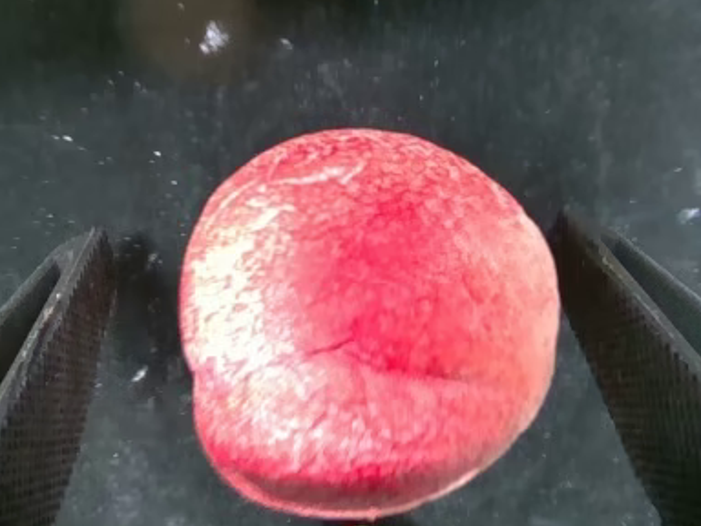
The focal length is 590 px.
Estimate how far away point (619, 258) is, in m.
0.101
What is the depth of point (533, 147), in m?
0.140
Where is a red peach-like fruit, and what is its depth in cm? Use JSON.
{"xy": [369, 315], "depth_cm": 7.7}
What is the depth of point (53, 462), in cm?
9.2
